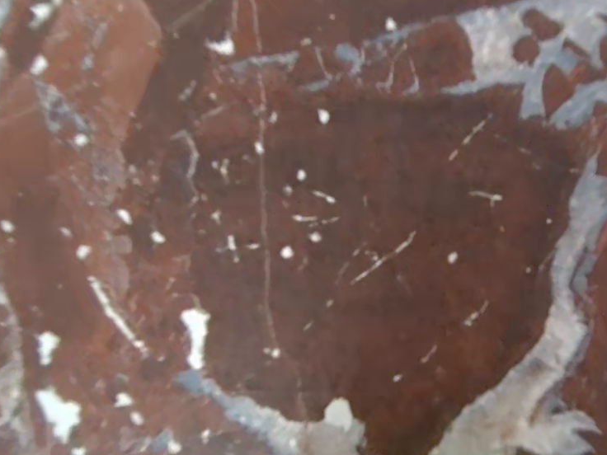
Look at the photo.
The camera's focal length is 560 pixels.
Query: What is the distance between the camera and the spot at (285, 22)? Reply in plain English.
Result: Seen from the camera, the spot at (285, 22) lies at a depth of 107 mm.
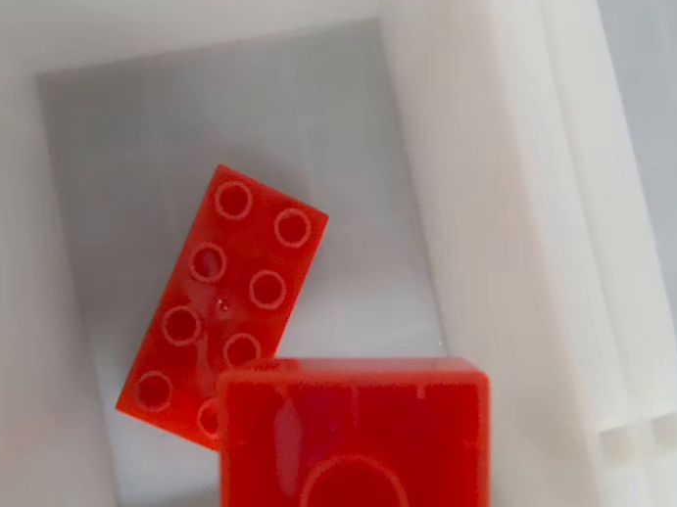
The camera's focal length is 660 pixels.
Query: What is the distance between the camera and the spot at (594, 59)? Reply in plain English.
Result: Seen from the camera, the spot at (594, 59) lies at a depth of 124 mm.
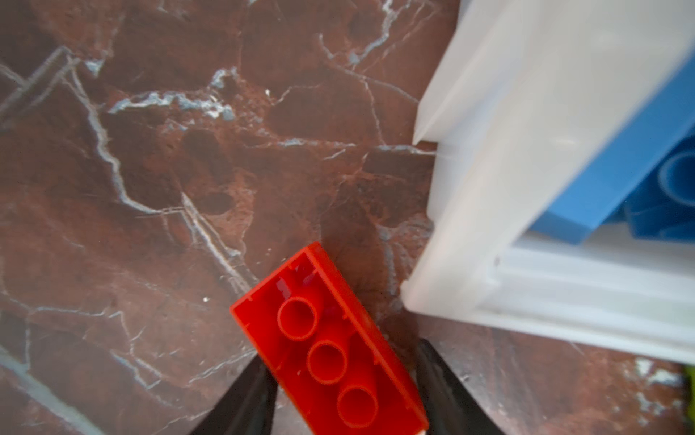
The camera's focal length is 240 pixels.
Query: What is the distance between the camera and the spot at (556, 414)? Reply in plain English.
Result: Seen from the camera, the spot at (556, 414) lies at a depth of 94 mm.
